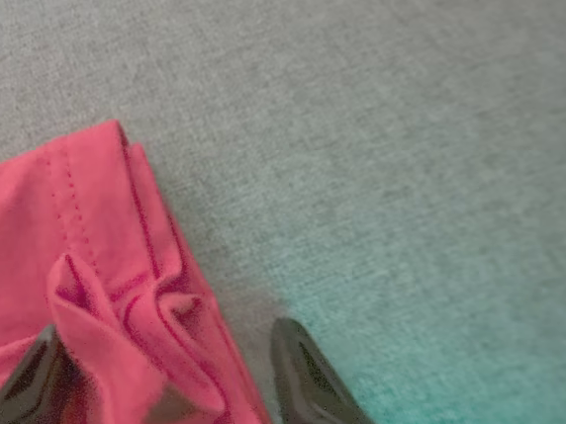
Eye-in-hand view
Q1. What depth does the camera see the surface at (403, 334) at? I need it in m. Leave out the unit.
A1. 0.10

Q2. If you stretched a string from the surface at (208, 361) straight to the surface at (67, 26), how long would it be? I need it in m. Leave out the unit.
A2. 0.12

Q3. Which has the larger distance to the camera, the surface at (272, 64) or the surface at (208, 361)?
A3. surface at (272, 64)

Q4. How much distance separates the camera from the surface at (96, 378)? I need it in m. Leave out the unit.
A4. 0.08

Q5. Let me know the depth of the surface at (347, 128). I need it in m. Leave out the unit.
A5. 0.12

